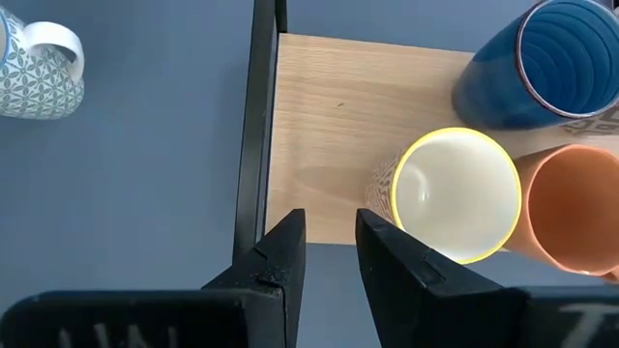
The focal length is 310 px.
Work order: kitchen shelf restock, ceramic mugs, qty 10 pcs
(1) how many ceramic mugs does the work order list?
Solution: The work order lists 10 pcs of ceramic mugs.
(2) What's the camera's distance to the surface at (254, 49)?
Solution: 6.4 inches.
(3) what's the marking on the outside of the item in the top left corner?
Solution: It has a repeating geometric, petal-like pattern in grey-green and white.
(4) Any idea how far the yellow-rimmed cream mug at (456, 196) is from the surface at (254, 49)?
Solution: 7.4 inches.
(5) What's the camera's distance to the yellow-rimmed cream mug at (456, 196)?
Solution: 9.8 inches.
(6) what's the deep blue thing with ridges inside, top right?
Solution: A blue cup
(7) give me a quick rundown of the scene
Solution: Several cups and mugs are seen from above, most of them grouped on the right on or near a light wooden board with a black bar along its left side. One patterned mug sits apart on the blue-grey surface at the upper left. Black gripper fingers reach in from the bottom.
